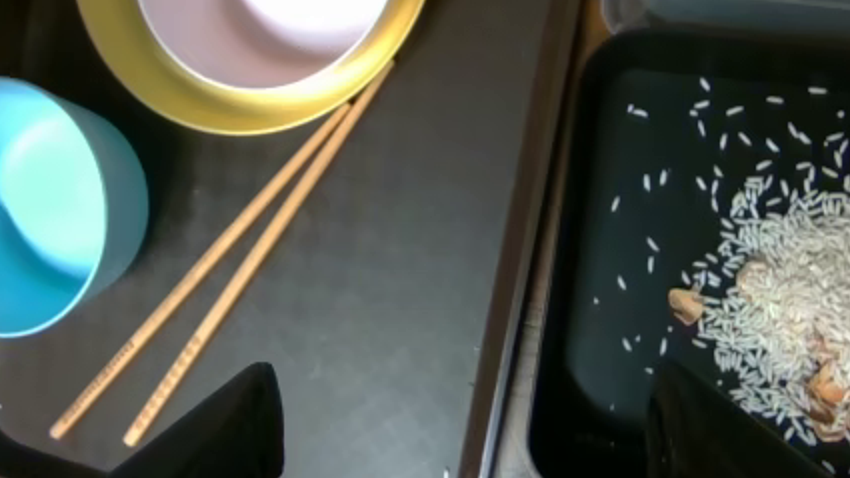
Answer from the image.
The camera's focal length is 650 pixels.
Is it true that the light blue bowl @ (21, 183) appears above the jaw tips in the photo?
Yes.

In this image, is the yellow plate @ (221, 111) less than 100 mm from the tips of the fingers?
No.

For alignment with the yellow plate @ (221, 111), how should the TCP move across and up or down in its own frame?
Left 112 mm, down 28 mm.

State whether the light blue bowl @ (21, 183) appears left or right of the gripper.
left

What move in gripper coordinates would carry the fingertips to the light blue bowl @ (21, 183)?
Left 233 mm, down 75 mm, forward 240 mm.

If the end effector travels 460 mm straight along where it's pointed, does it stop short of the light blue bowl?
No.

